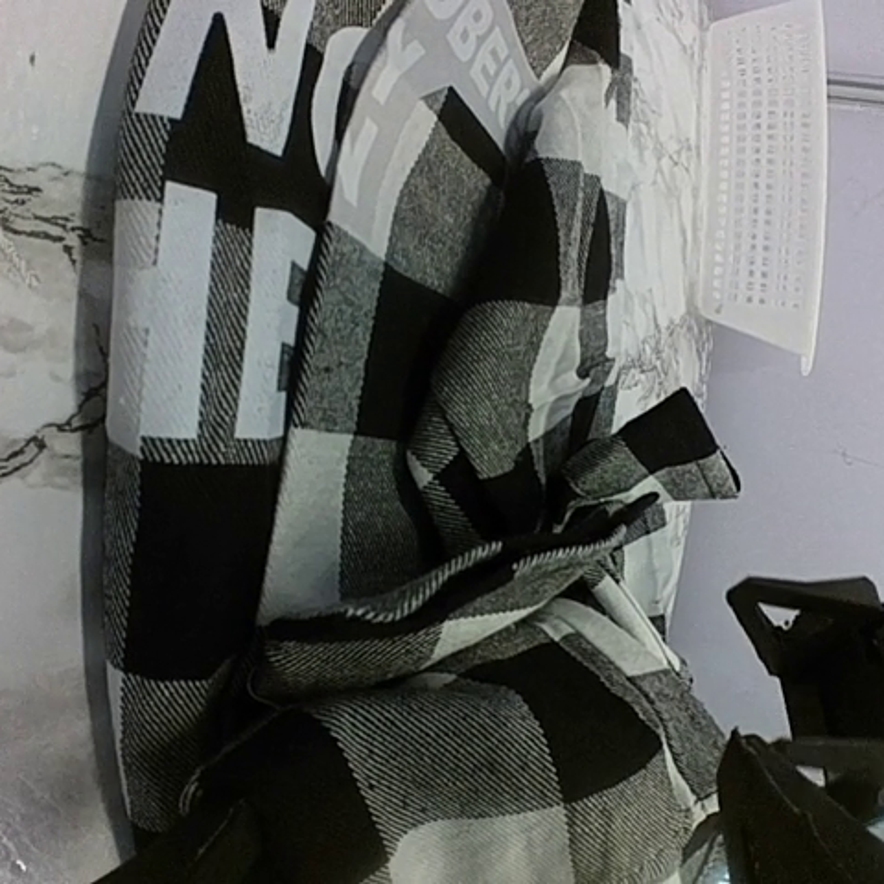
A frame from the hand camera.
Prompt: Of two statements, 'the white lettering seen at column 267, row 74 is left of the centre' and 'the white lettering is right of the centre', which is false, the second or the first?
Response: the second

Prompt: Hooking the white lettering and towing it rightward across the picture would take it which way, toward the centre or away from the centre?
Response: toward the centre

